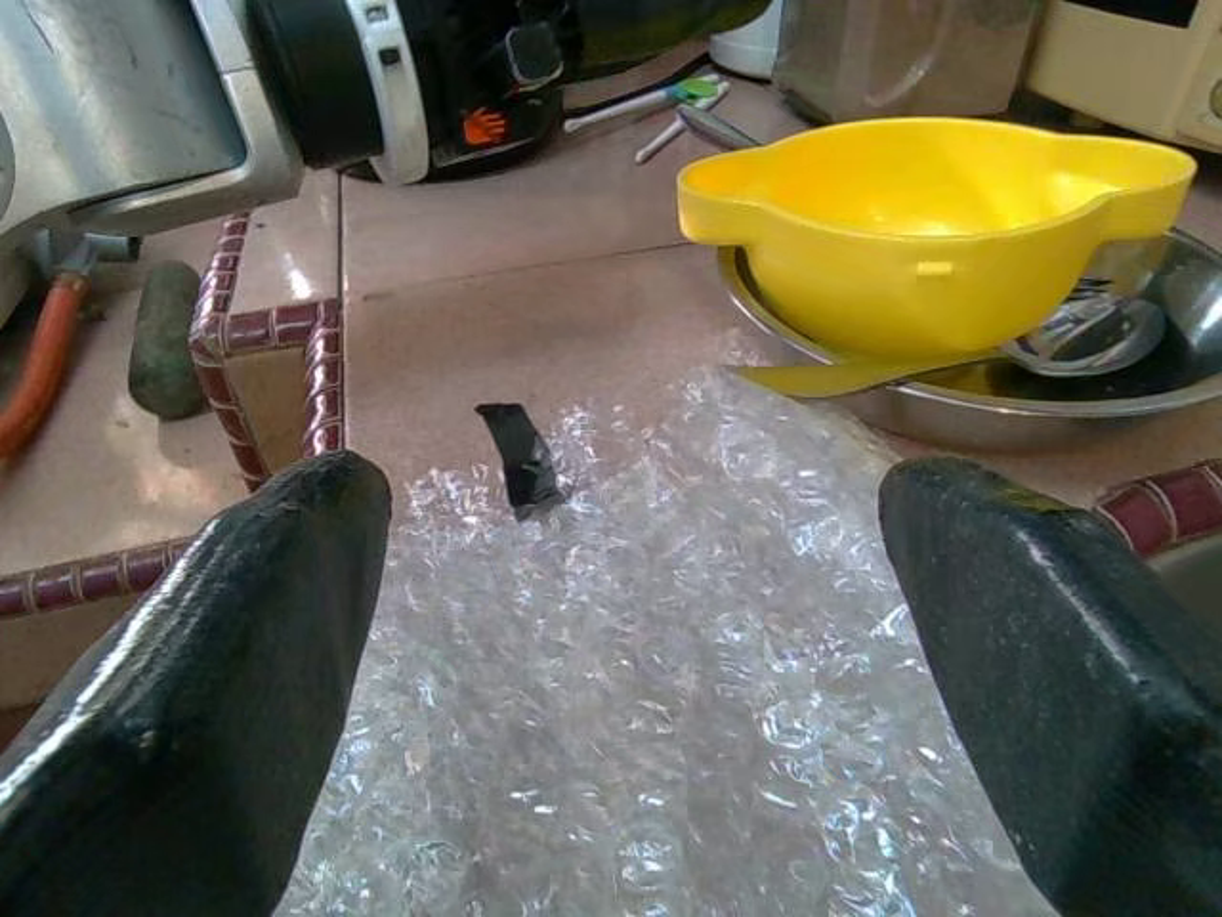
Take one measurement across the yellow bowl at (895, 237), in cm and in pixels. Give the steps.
Actual size ≈ 12.9 cm
Opposite edges: (688, 237), (1142, 237)
Size in pixels = 1142 - 688 = 454 px
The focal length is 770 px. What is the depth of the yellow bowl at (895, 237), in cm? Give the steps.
Distance = focal length · actual size / size in pixels = 770 · 12.9 / 454 = 21.9 cm
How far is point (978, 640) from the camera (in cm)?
7.7
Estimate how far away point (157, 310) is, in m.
0.524
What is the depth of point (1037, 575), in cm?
6.8
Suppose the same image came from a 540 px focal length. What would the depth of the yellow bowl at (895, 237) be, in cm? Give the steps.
Distance = focal length · actual size / size in pixels = 540 · 12.9 / 454 = 15.3 cm
